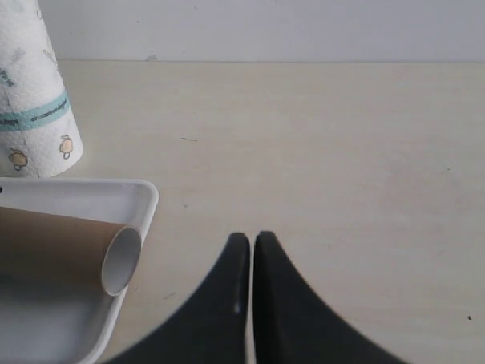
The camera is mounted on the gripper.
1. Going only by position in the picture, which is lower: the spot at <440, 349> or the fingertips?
the spot at <440, 349>
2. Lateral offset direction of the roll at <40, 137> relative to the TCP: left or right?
left
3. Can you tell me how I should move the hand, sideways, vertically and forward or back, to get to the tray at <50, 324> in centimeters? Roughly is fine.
14 cm to the left, 14 cm down and 13 cm forward
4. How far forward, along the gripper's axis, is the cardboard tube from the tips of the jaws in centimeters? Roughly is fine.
12 cm
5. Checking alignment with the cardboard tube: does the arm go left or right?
left
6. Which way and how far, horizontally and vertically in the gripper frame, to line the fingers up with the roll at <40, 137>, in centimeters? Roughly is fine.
21 cm to the left and 5 cm down
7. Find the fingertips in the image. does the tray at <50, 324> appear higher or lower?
lower
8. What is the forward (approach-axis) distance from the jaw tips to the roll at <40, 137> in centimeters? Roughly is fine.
28 cm
